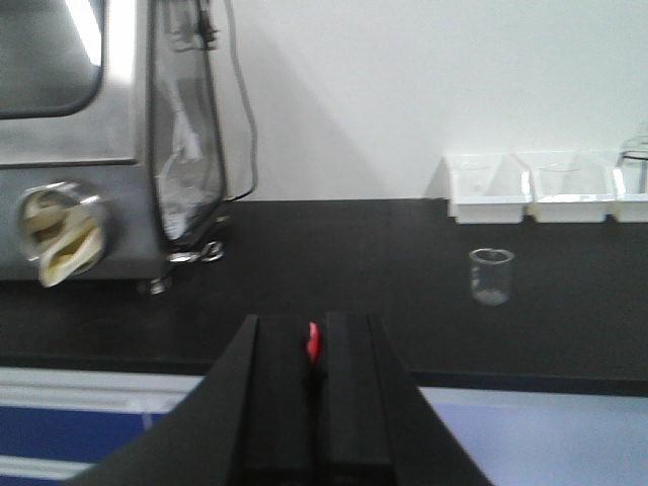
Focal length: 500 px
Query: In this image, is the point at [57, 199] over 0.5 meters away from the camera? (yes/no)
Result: Yes
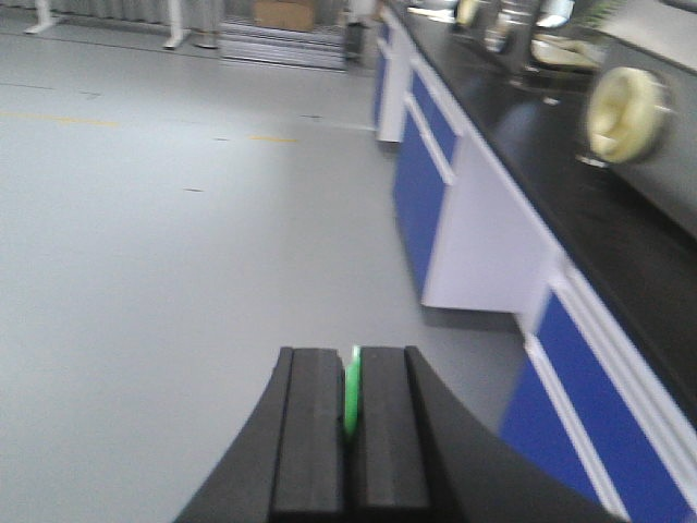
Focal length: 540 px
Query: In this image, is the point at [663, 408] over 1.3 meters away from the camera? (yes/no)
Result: No
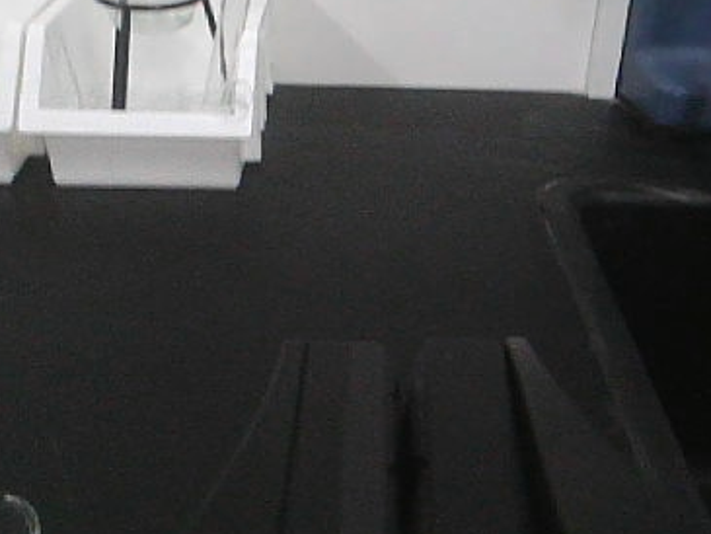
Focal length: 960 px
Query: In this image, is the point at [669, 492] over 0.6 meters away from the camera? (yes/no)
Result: No
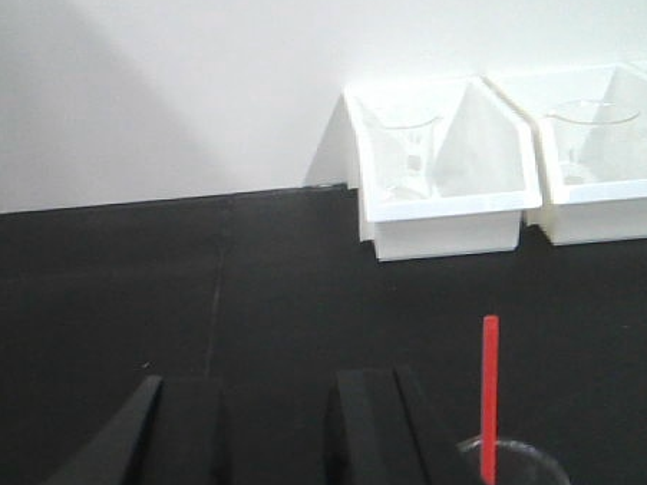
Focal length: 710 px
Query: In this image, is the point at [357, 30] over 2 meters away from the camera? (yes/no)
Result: No
